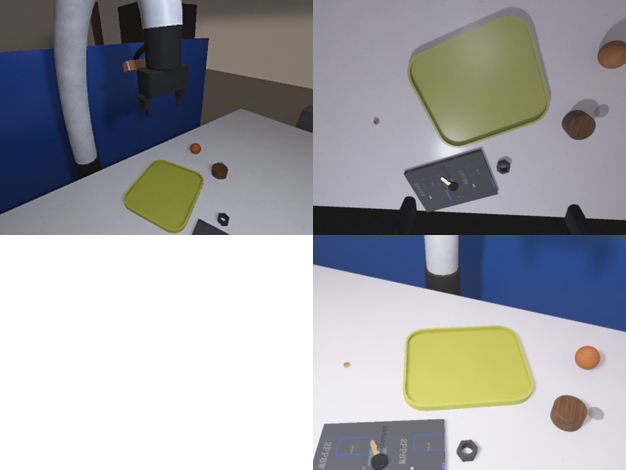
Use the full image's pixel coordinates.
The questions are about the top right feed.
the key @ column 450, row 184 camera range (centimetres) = 43
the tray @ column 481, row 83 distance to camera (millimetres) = 348
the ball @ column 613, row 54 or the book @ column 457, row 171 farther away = book
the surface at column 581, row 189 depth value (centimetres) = 44
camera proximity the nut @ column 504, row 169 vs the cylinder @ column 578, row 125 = cylinder
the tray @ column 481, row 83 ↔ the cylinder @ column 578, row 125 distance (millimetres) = 189
